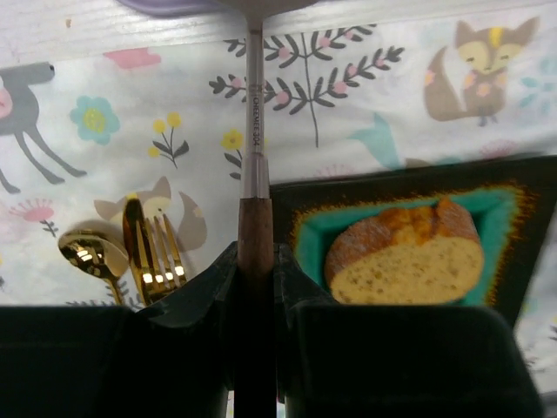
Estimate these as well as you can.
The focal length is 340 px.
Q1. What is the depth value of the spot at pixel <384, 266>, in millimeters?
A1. about 229 millimeters

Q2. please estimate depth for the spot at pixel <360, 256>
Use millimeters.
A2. about 222 millimeters

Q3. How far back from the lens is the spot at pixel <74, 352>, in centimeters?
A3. about 3.1 centimeters

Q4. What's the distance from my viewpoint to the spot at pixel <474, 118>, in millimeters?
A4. about 217 millimeters

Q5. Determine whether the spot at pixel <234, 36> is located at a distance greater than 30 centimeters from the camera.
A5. no

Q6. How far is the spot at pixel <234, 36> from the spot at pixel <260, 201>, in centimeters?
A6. about 11.9 centimeters

